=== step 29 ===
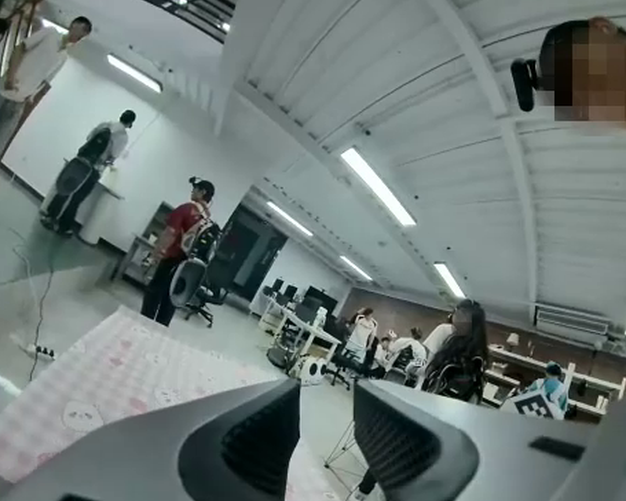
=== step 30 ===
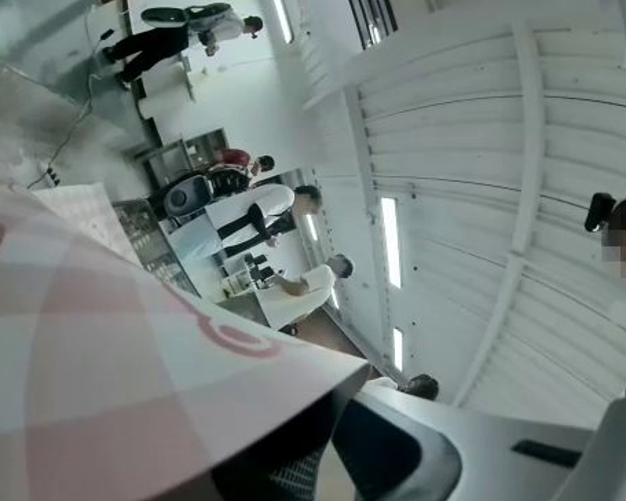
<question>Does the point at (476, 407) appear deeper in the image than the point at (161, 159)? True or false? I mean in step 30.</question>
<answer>False</answer>
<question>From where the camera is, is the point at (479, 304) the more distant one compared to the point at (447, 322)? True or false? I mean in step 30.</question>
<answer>False</answer>
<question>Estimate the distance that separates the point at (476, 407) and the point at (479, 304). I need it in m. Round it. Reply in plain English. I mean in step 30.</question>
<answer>Straight-line distance, the point at (476, 407) to the point at (479, 304): 1.5m.</answer>
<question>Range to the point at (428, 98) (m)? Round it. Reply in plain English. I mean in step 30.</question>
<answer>The camera is separated from the point at (428, 98) by 1.7m.</answer>
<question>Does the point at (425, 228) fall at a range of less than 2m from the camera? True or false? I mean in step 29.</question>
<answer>False</answer>
